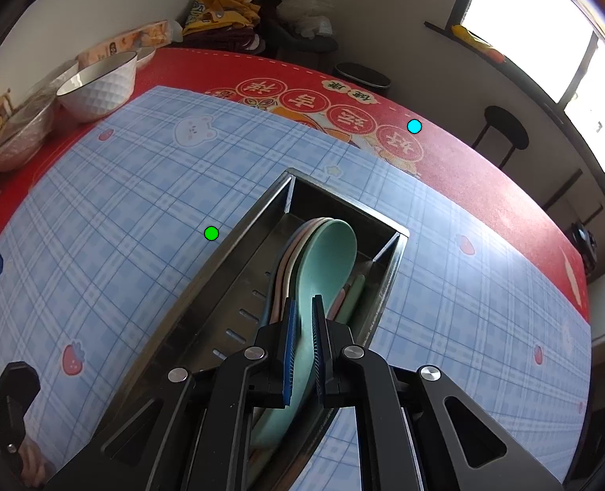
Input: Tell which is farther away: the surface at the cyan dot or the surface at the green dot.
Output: The surface at the cyan dot.
